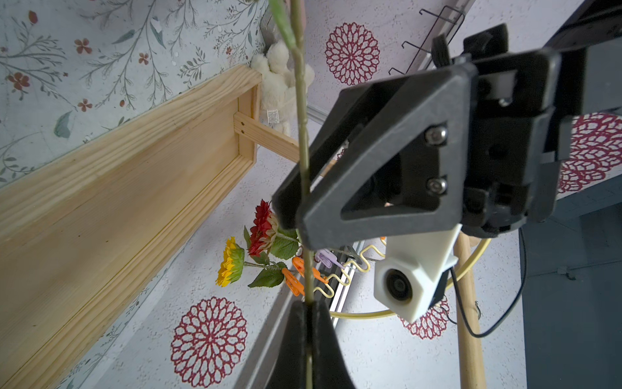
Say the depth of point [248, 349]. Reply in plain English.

The scene depth at point [248, 349] is 55.3 centimetres.

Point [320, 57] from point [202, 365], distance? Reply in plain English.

Point [320, 57] and point [202, 365] are 86.1 centimetres apart.

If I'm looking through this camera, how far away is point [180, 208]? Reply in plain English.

Point [180, 208] appears at a camera distance of 47.5 centimetres.

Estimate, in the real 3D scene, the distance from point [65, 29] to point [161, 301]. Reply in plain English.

The Euclidean distance from point [65, 29] to point [161, 301] measures 56.7 centimetres.

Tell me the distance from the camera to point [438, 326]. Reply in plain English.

Looking through the camera, point [438, 326] is about 62.4 centimetres away.

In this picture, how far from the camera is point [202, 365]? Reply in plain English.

The camera sees point [202, 365] at a depth of 52.7 centimetres.

